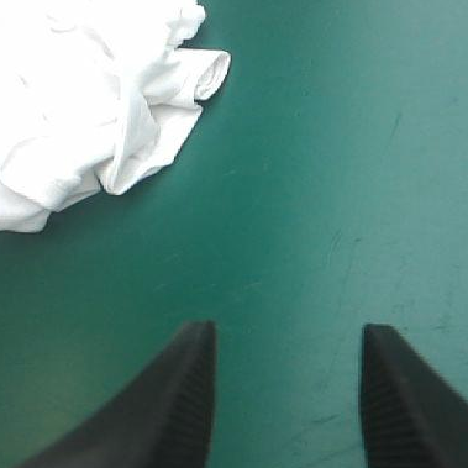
**Question:** Which way is the T-shirt located at [48, 74] from the gripper, left or right? Use a full sentence.
**Answer:** From the hand's current position, the T-shirt located at [48, 74] is to the left.

**Question:** How much does the wrist need to advance for the fingertips to be even with the T-shirt located at [48, 74]? Use a full sentence.
**Answer:** In the gripper's forward direction, the gap from the tips to the T-shirt located at [48, 74] measures 283 mm.

**Question:** Do the fingers need to come up or go down in the wrist cam's view to aim at the T-shirt located at [48, 74]? Use a full sentence.
**Answer:** To line up on the T-shirt located at [48, 74], the camera view shows the gripper should go up.

